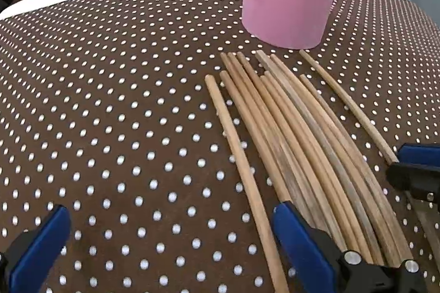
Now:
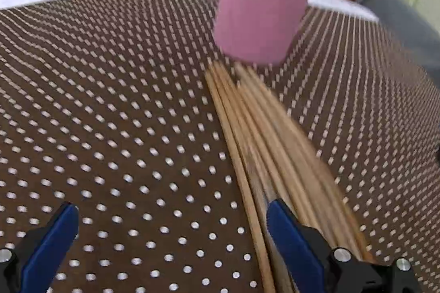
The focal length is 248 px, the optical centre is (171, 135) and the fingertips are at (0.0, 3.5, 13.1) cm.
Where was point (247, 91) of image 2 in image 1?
[275, 82]
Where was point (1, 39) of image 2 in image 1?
[18, 44]
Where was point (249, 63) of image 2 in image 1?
[281, 50]
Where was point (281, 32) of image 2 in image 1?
[315, 12]
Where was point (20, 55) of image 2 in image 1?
[38, 58]
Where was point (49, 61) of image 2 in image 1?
[67, 61]
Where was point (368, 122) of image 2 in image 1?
[414, 109]
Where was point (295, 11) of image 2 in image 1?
out of view
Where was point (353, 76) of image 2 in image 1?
[393, 59]
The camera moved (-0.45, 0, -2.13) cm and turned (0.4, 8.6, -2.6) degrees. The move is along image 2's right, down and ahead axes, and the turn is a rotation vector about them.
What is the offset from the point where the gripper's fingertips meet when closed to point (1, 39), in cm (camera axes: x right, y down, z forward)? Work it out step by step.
In image 1: (18, 44)
Lens distortion: too large to triangulate
Depth by eye ≈ 22.5 cm
Right of the camera ≈ -20.0 cm
Down from the camera ≈ -11.3 cm
From the fingertips = (right, down, depth) − fingertips = (-20.0, -11.3, 22.5) − (0.0, 3.5, 13.1) = (-20.0, -14.8, 9.4) cm
If I closed now, would that point be between the fingertips? no
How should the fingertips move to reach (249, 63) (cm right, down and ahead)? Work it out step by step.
In image 1: (281, 50)
Lens distortion: too large to triangulate
Depth by eye ≈ 21.4 cm
Right of the camera ≈ 7.2 cm
Down from the camera ≈ -6.7 cm
From the fingertips = (right, down, depth) − fingertips = (7.2, -6.7, 21.4) − (0.0, 3.5, 13.1) = (7.2, -10.2, 8.3) cm
If I closed now, would that point be between the fingertips? no
